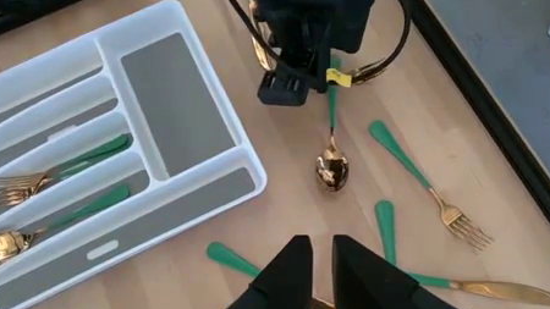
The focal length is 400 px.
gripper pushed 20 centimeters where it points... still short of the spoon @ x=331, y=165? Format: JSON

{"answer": true}

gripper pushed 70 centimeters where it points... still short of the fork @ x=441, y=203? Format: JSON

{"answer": false}

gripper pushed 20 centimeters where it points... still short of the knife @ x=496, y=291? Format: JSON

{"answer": true}

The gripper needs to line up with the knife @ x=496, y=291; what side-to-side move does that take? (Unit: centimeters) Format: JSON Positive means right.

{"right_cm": 23.1}

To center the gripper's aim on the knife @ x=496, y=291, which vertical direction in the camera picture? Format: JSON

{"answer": "down"}

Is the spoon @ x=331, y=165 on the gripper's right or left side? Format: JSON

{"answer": "right"}

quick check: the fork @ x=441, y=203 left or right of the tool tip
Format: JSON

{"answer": "right"}

